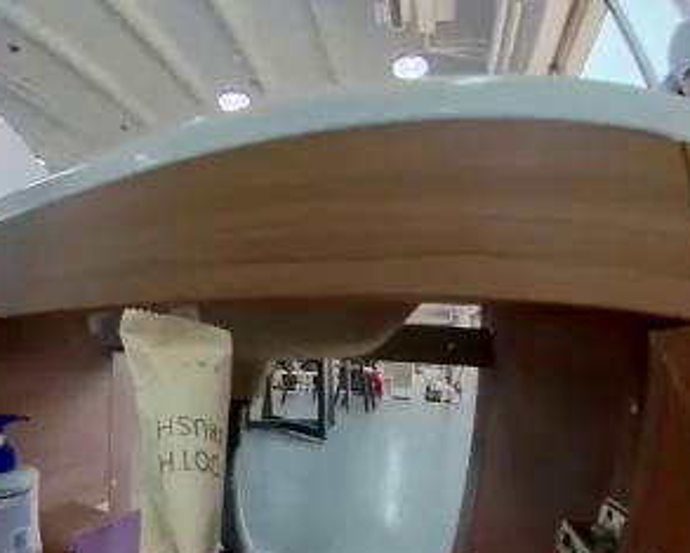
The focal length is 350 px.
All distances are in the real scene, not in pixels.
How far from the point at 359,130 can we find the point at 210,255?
0.086 m

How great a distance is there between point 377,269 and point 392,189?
0.034m

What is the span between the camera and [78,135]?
6.850m

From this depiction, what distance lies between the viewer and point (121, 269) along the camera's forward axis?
16.3cm

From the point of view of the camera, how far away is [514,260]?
146mm

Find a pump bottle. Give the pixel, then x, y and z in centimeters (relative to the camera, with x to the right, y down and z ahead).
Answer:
(1,502), at (-29.1, 18.6, 16.6)

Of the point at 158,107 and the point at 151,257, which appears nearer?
the point at 151,257

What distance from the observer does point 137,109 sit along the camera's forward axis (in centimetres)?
681.2

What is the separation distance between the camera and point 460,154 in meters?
0.159

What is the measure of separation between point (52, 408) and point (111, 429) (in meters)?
0.140

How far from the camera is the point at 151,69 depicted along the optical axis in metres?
6.113

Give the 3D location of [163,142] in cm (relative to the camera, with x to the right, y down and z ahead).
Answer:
(-9.1, -7.8, 18.0)

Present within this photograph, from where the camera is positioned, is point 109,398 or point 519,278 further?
point 109,398

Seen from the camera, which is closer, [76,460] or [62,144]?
[76,460]

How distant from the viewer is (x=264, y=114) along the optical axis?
176mm

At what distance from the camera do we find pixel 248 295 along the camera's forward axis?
151mm

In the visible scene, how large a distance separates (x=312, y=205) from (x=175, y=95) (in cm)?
838.3

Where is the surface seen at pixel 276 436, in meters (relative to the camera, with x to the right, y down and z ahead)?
(-0.317, 0.818, 1.706)
